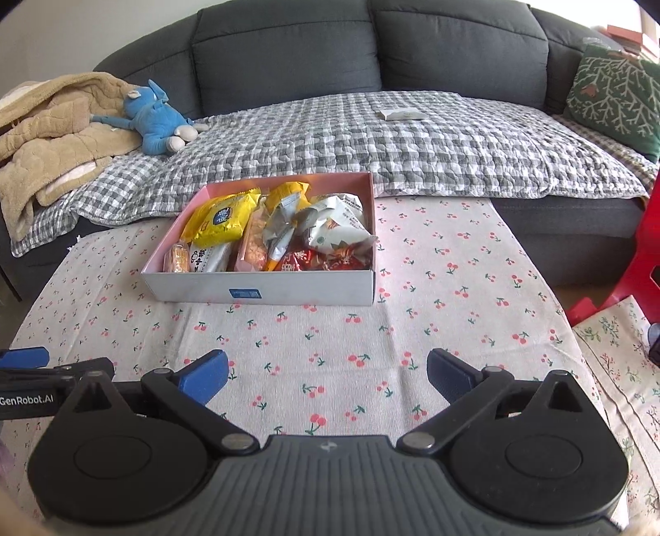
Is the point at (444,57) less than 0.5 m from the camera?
No
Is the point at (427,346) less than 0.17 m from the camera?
No
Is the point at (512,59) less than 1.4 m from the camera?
Yes
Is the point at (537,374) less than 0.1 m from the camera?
No
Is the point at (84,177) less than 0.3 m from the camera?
No
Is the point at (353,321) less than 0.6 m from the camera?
Yes
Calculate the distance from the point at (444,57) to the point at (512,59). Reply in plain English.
The distance separating the point at (444,57) and the point at (512,59) is roughly 0.239 m.
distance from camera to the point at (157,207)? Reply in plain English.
The depth of the point at (157,207) is 0.462 m.
